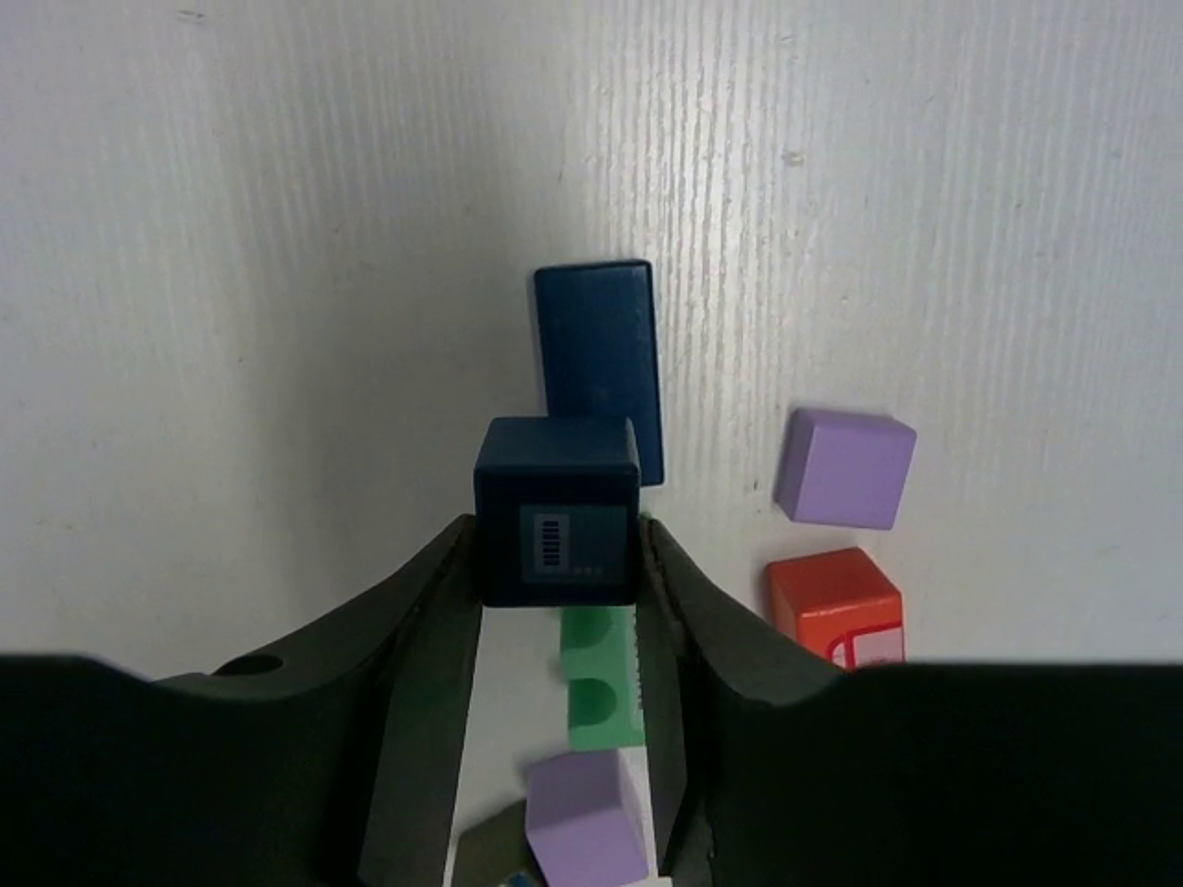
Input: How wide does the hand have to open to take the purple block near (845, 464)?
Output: Approximately 1.3in
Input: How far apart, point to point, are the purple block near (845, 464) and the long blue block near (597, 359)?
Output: Approximately 2.9in
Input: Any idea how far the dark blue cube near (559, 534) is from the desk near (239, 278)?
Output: Approximately 4.8in
